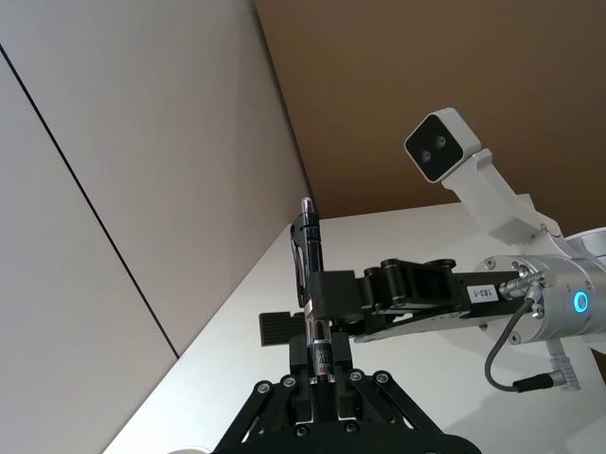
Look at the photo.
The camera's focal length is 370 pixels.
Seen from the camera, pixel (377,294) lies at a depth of 151 mm.
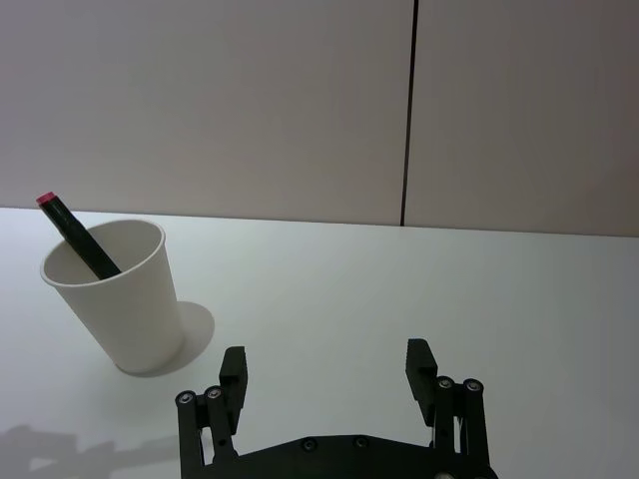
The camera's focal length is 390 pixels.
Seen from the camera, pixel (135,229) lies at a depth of 332 mm.
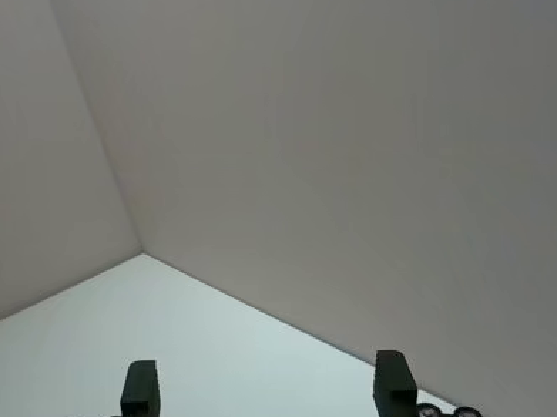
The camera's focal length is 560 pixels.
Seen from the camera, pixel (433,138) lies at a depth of 344 mm.
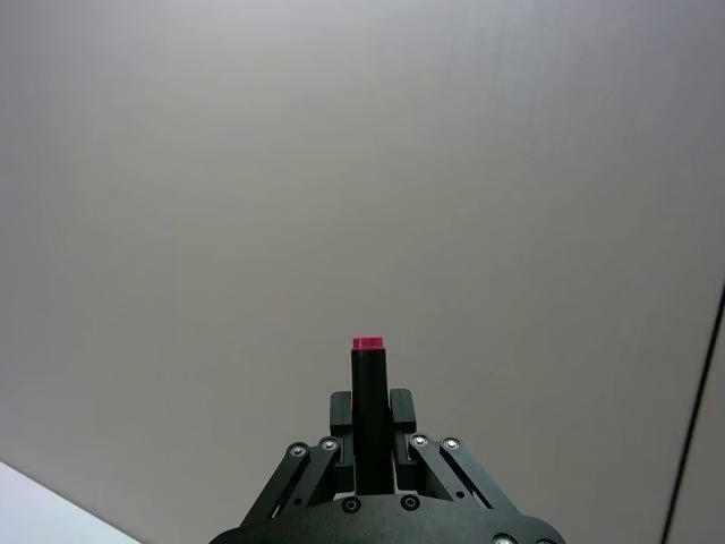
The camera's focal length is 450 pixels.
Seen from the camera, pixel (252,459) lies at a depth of 446 mm.
